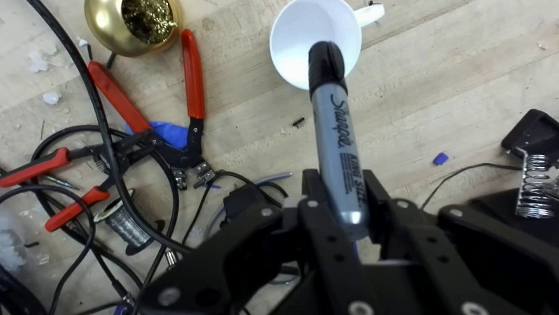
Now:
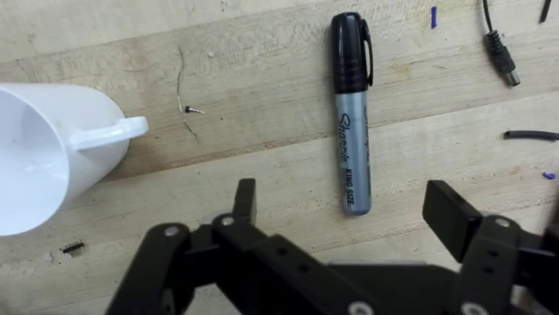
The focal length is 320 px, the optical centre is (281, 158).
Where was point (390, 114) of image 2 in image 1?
out of view
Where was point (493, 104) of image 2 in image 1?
out of view
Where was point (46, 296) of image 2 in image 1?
[281, 159]
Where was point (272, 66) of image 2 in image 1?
out of view
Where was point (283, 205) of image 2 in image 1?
[436, 63]
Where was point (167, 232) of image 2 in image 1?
on the gripper
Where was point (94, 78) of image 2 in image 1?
out of view
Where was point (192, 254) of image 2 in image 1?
on the gripper
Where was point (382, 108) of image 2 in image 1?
out of view
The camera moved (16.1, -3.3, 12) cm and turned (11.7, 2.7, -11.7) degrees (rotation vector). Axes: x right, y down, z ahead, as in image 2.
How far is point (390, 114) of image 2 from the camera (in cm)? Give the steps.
In image 1: out of view, so can't triangulate
Estimated depth ≈ 23.8 cm
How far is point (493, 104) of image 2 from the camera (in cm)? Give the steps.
In image 1: out of view, so can't triangulate
Estimated depth ≈ 24.2 cm
